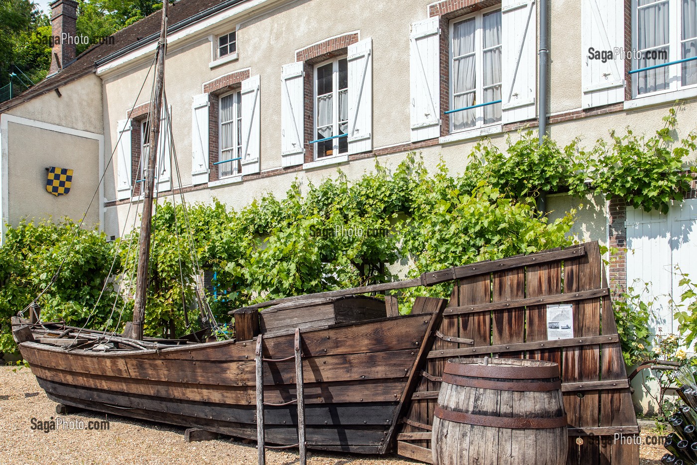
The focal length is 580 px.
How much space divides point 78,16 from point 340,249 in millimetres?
25873

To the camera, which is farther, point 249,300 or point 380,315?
point 249,300

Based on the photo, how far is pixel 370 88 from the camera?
9414 millimetres

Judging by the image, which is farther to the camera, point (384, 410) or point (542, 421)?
point (384, 410)

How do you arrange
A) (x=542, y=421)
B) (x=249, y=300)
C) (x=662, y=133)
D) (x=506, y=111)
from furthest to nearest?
(x=249, y=300), (x=506, y=111), (x=662, y=133), (x=542, y=421)

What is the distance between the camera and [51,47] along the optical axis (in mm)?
18828

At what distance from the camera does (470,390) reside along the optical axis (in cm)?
376

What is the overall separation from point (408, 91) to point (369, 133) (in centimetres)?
93

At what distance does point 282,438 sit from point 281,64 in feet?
25.0

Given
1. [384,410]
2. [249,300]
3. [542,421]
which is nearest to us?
[542,421]

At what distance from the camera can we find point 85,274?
1098 centimetres

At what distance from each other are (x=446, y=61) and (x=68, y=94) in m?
10.3

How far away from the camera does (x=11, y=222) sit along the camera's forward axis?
13414 millimetres

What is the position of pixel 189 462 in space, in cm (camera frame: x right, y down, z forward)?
(-140, 203, 514)

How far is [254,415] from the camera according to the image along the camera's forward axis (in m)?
5.25

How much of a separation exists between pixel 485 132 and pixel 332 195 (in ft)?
8.96

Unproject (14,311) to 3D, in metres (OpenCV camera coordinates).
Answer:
(-6.56, 1.55, 11.44)

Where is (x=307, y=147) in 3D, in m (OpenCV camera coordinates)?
(-0.74, -1.52, 10.46)

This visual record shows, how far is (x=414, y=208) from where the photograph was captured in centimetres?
845

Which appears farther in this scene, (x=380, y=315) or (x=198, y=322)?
(x=198, y=322)

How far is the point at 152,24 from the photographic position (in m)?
16.5

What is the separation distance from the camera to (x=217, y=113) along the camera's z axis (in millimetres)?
12516

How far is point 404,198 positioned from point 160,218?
550 centimetres
